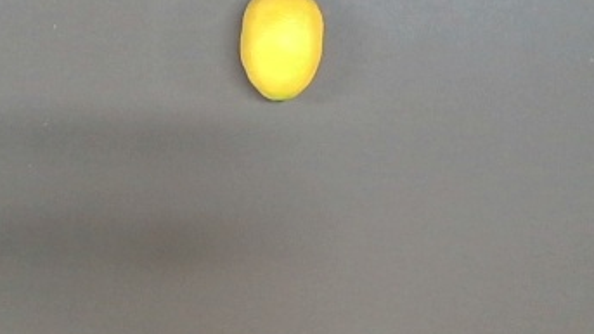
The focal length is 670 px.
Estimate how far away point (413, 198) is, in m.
0.57
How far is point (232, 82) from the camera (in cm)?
55.9
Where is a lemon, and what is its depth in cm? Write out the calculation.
Location: (283, 19)
Endpoints: (241, 40), (322, 40)
Size in pixels = 322 - 241 = 81 px
Physical size ~ 6.1 cm
Distance from the camera = focal length * physical size / size in pixels = 670 * 6.1 / 81 = 50.5 cm
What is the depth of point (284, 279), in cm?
59.2
